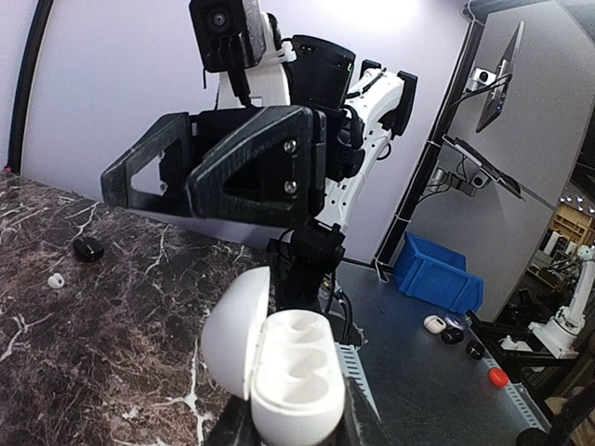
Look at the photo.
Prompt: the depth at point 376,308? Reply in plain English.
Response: Relative to the camera, point 376,308 sits at a depth of 62.7 centimeters.

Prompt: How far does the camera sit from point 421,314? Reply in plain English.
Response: In camera coordinates, point 421,314 has a depth of 65.9 centimeters.

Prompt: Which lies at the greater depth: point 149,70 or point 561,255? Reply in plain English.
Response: Measured from the camera, the farther of point 149,70 and point 561,255 is point 561,255.

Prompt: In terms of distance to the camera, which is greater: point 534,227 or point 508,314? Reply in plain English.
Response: Of point 534,227 and point 508,314, the one with the larger depth is point 508,314.

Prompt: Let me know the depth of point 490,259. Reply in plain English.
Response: The depth of point 490,259 is 110.2 centimeters.

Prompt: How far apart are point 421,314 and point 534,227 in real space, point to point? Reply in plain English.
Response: The distance separating point 421,314 and point 534,227 is roughly 87.6 centimeters.

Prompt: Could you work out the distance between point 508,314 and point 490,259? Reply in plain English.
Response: The distance from point 508,314 to point 490,259 is 215.7 centimeters.

